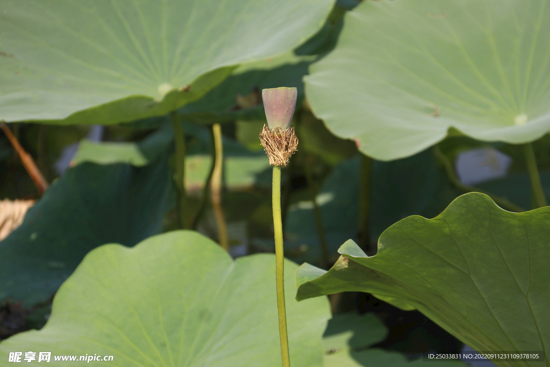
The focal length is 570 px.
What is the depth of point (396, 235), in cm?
61.6
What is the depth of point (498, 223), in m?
0.61
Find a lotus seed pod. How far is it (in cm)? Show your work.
Position in the image: (279, 106)
Opposite edges: (277, 127), (281, 87)
Span in the image = sqrt((281 - 277)**2 + (127 - 87)**2) = 40 px
Actual span ~ 3.6 cm
Distance = focal length * actual span / span in the image = 570 * 3.6 / 40 = 51.3 cm
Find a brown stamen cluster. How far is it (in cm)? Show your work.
Position in the image: (279, 144)
Opposite edges: (266, 123), (287, 163)
Span in the image = sqrt((287 - 266)**2 + (163 - 123)**2) = 45 px
Actual span ~ 4.1 cm
Distance = focal length * actual span / span in the image = 570 * 4.1 / 45 = 51.9 cm
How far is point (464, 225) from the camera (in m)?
0.61
